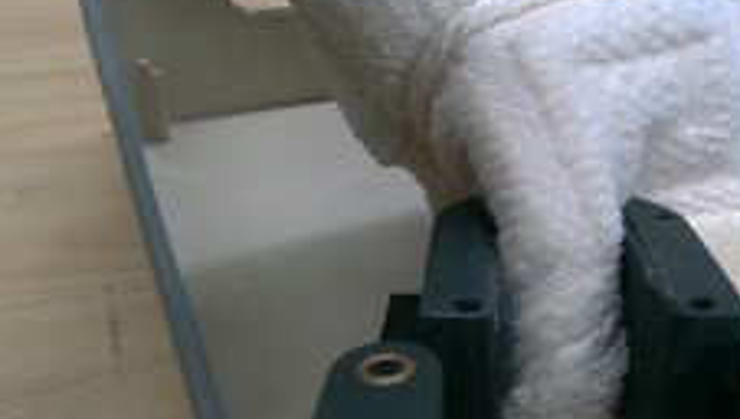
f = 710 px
Looking at the cloth seen at (568, 315) and the surface at (315, 237), what sits nearer the lens is the cloth seen at (568, 315).
The surface at (191, 148) lies at roughly 0.318m from the camera.
The segment joining the surface at (561, 37) and the cloth seen at (568, 315) has a length of 0.036m.
The picture puts the surface at (561, 37) at a depth of 0.091m.
